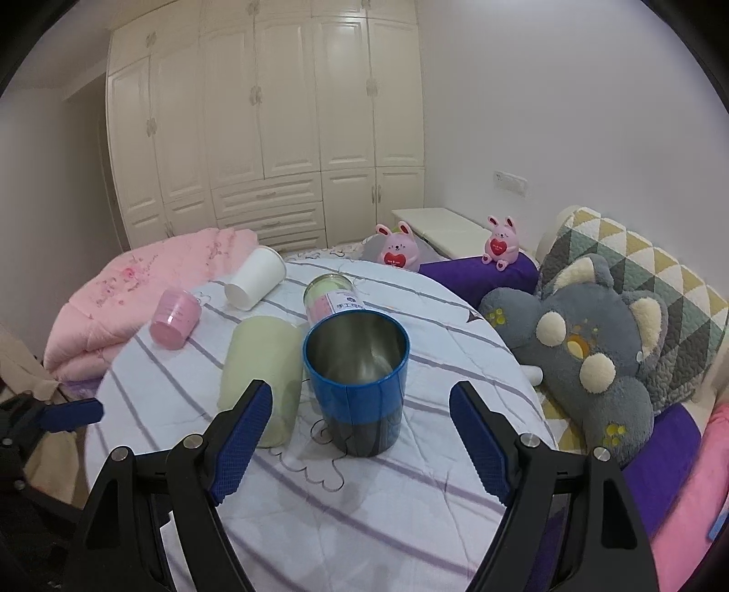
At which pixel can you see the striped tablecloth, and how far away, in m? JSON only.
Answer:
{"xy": [410, 492], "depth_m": 0.178}

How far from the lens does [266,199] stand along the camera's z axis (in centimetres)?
176.3

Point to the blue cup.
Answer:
(356, 382)

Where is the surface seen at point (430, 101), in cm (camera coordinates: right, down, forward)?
(49.0, -145.0, 149.3)

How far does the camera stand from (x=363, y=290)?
42.3 cm

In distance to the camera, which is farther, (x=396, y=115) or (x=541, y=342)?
(x=396, y=115)

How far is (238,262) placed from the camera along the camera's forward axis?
1132 mm

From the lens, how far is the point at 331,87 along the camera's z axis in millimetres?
1419

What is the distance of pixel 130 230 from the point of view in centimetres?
153.9

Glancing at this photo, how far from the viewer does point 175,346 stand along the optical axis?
1.050 feet

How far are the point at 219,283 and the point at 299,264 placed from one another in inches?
6.09

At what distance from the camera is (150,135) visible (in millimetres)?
1233

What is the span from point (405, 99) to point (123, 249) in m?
2.464

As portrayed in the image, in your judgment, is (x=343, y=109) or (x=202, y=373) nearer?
(x=202, y=373)

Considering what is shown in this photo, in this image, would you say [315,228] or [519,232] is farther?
[315,228]

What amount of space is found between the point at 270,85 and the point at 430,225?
4.573 ft

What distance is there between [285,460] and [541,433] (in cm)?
24.0

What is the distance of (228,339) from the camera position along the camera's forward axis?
0.343 m

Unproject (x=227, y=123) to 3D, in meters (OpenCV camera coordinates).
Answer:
(-0.869, -1.241, 1.387)
